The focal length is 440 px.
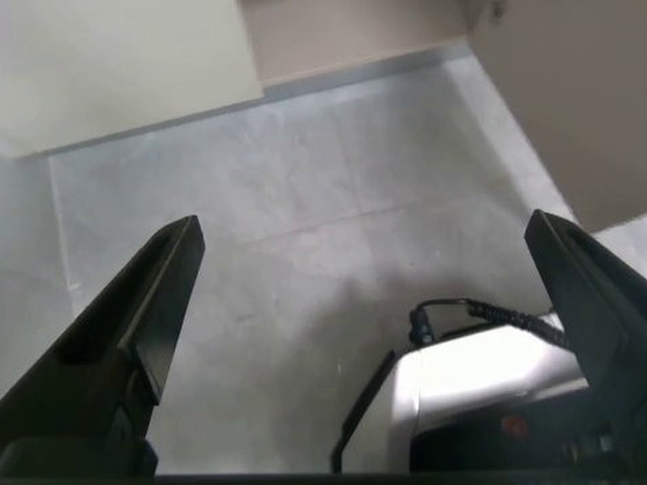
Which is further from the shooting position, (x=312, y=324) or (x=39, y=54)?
(x=312, y=324)

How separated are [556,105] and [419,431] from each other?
488 millimetres

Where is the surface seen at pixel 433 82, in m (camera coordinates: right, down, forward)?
(0.219, -0.318, 0.873)

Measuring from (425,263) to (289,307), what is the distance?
0.26 meters

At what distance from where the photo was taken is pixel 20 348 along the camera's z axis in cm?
66.5

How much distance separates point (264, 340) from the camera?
0.79 metres

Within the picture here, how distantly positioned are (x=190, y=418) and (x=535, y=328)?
58.0 centimetres

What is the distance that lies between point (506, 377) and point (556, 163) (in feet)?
1.15

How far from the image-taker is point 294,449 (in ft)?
2.44

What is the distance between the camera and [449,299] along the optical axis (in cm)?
79.5

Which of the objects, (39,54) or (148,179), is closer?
(39,54)

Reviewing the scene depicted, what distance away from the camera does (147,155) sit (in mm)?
863

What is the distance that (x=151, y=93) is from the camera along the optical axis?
2.227 ft

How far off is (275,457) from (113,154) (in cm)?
64.1

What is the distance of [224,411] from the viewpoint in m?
0.76

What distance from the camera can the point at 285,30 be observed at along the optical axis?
75.2 centimetres

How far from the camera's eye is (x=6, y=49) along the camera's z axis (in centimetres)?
51.1

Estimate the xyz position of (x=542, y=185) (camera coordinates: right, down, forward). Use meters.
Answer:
(0.425, -0.111, 0.839)

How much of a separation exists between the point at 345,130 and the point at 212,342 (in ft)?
1.55

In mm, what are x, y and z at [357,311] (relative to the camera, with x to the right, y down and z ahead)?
(63, 126, 794)

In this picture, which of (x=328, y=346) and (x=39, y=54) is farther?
(x=328, y=346)
